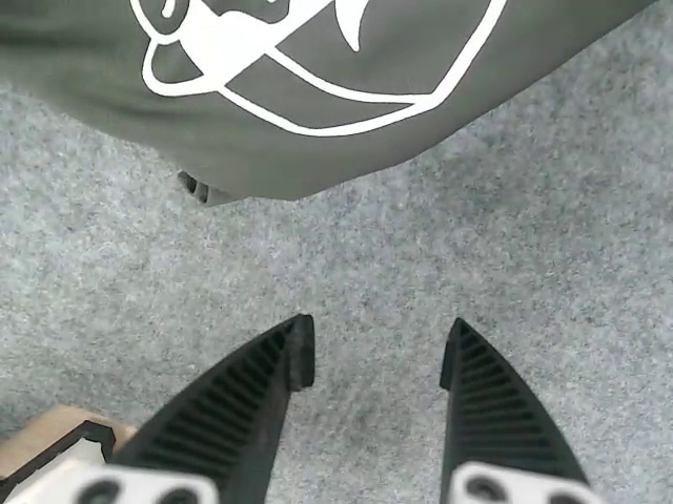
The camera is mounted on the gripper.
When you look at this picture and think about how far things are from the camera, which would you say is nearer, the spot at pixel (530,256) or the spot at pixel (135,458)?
The spot at pixel (135,458)
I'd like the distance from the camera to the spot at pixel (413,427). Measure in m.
0.245 m
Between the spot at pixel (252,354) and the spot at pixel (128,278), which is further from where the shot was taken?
The spot at pixel (128,278)
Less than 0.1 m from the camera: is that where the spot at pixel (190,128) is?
No
